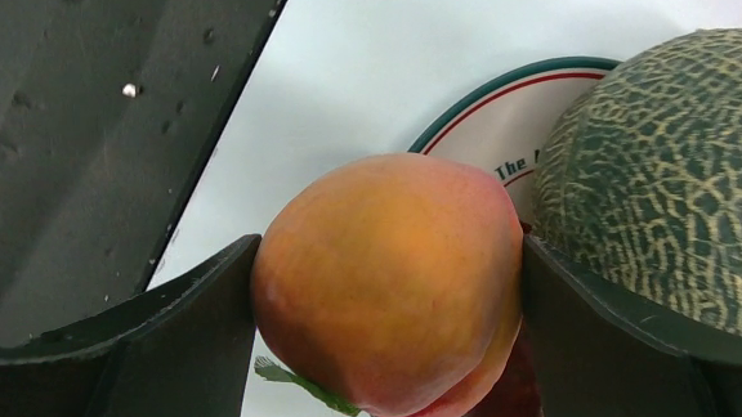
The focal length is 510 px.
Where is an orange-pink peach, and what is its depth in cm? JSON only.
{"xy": [387, 277], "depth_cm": 9.7}
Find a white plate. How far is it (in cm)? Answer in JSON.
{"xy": [481, 120], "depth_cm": 19.8}
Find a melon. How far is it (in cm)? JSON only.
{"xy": [685, 180], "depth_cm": 13.0}
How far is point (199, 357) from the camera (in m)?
0.097
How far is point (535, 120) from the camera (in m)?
0.212
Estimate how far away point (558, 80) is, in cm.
20.7
